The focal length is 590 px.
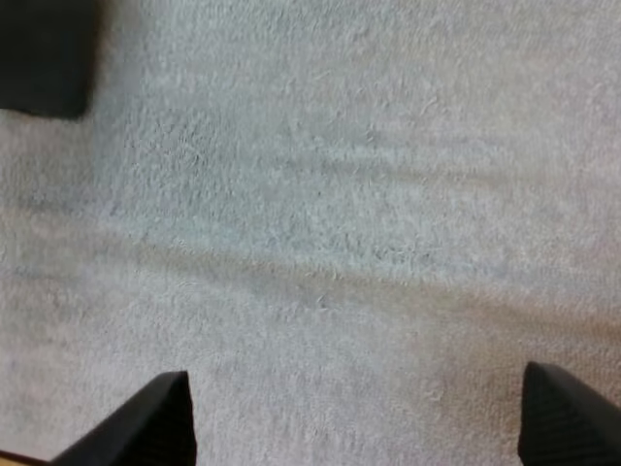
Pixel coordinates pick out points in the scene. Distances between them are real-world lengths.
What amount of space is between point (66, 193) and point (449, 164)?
0.26m

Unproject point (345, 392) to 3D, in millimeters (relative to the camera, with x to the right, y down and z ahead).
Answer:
(16, 84, 332)

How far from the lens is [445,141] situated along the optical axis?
0.33 metres

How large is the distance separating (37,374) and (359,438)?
220 mm

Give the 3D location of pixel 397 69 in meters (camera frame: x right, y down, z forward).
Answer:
(0.047, -0.101, 0.348)

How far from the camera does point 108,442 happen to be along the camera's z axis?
0.08 meters

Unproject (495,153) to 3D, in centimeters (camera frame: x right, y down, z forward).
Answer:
(9.7, -4.8, 32.5)

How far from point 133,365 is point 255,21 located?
0.23 metres

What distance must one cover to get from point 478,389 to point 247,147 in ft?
0.65

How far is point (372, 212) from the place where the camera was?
1.119ft

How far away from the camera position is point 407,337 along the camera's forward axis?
32.6 centimetres

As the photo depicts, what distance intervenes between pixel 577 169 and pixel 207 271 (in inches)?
8.68

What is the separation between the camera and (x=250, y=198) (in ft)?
1.20

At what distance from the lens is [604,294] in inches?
11.71

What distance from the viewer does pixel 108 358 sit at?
380 mm

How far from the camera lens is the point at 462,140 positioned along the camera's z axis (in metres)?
0.33

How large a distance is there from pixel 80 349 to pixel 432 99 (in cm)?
27.2

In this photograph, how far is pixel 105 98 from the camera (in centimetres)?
41.3
